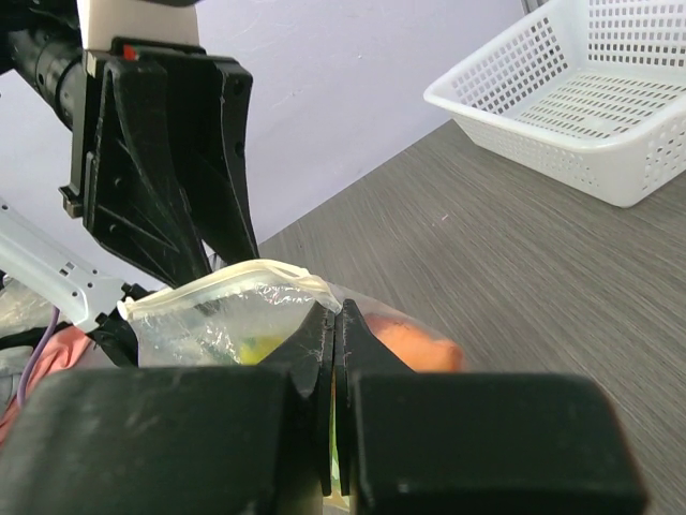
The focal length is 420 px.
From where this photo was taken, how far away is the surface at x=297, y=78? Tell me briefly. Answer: 27.9 inches.
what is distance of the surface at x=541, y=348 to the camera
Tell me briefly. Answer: The depth is 13.5 inches.
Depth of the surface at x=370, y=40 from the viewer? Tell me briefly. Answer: I'd estimate 27.5 inches.
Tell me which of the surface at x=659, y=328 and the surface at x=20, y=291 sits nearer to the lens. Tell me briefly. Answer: The surface at x=659, y=328 is closest.
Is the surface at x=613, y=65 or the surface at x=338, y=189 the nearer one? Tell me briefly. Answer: It's the surface at x=613, y=65.
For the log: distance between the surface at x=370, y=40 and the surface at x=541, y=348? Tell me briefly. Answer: Straight line: 22.7 inches.
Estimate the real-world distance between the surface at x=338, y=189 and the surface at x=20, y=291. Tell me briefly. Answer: I get 25.7 inches.
